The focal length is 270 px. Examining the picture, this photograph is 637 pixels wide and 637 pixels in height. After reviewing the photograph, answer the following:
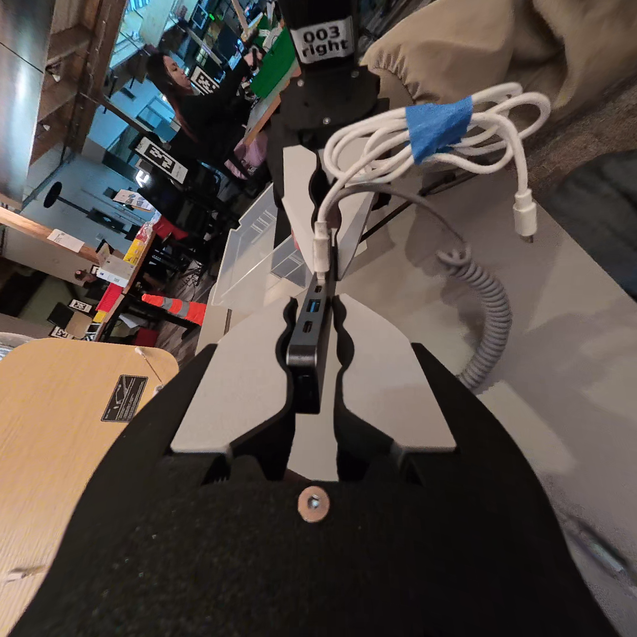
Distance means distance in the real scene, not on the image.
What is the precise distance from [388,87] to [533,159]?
1147mm

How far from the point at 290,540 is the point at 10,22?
528.5 cm

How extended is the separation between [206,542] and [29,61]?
209.93 inches

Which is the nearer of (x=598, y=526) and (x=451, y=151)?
(x=451, y=151)

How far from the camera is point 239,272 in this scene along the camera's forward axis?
56.1 cm

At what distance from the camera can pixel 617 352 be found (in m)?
0.17

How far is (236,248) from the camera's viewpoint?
1.913ft

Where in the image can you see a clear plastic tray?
[248, 262]

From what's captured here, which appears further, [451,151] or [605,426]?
[605,426]

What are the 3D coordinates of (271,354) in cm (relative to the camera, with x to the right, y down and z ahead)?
(-1.6, 1.2, 8.9)

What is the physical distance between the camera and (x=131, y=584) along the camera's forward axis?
0.132 ft

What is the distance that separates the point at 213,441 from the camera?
0.06 metres

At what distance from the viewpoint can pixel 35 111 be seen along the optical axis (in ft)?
11.16

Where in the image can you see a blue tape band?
(438,127)

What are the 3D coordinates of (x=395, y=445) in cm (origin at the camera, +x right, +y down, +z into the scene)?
(1.8, 3.0, 6.3)

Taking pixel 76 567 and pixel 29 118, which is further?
pixel 29 118

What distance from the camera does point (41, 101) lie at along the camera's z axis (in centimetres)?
499.1

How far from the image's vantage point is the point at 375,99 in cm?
18.6

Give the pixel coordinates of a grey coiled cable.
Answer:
(489,317)

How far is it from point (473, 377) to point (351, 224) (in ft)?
0.53
